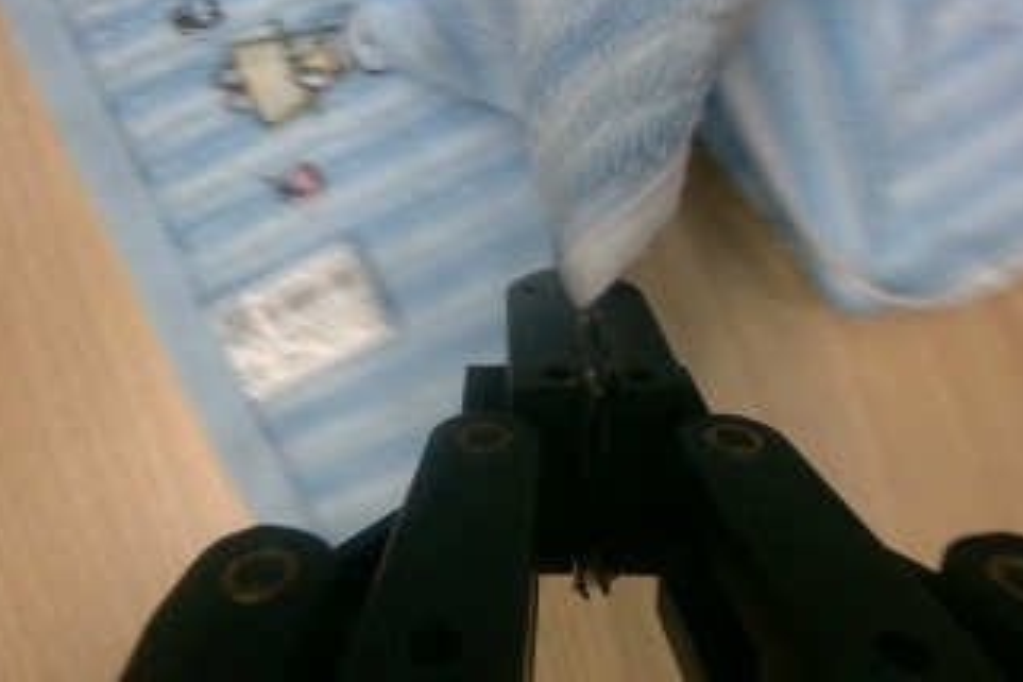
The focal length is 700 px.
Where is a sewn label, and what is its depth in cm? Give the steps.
Position in the image: (304, 313)
Endpoints: (230, 357), (376, 284)
Apparent size = √((376 − 230)² + (357 − 284)²) = 163 px
Actual size ≈ 4.1 cm
Distance = focal length × actual size ÷ apparent size = 700 × 4.1 ÷ 163 = 17.6 cm
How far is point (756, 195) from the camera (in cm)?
18.7
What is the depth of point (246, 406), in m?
0.175
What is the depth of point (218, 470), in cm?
17.5
